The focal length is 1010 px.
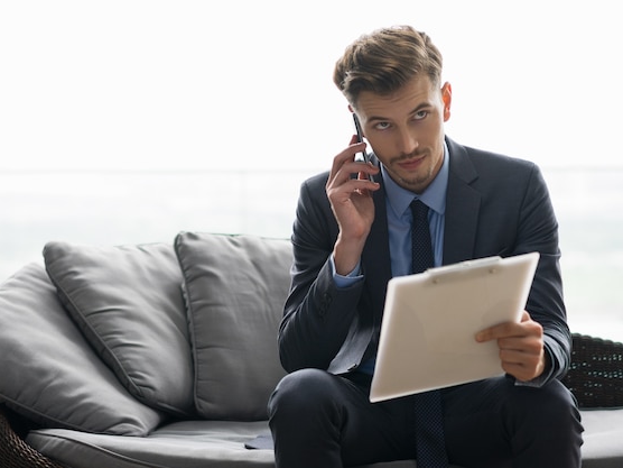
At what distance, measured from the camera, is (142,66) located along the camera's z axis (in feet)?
21.5

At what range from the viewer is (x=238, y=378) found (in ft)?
9.12

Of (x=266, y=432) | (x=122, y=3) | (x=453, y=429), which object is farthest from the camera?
(x=122, y=3)

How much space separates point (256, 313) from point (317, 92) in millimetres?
3629

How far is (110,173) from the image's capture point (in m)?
5.38

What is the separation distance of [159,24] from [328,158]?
136 cm

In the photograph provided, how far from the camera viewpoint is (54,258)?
2834 millimetres

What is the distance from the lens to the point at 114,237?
751cm

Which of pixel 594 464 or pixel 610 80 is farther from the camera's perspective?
pixel 610 80

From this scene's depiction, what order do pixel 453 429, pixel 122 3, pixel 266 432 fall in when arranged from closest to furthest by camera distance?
pixel 453 429, pixel 266 432, pixel 122 3

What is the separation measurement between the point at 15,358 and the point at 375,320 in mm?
904

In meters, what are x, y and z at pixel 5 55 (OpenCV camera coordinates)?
(-1.97, -1.14, 6.51)

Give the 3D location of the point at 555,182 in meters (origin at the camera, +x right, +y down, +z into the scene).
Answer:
(1.39, -0.29, 5.77)

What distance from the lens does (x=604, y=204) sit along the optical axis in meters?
6.37

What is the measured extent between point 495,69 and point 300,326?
4.67m

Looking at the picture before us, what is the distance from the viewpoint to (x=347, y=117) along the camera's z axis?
627 cm

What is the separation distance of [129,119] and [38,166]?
688 mm

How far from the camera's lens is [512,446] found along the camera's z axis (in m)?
2.06

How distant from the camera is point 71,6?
6398 mm

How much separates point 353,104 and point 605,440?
968mm

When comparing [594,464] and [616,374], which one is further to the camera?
[616,374]

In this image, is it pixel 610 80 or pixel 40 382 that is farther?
pixel 610 80

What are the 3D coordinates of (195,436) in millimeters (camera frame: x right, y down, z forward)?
(-296, 515, 2590)
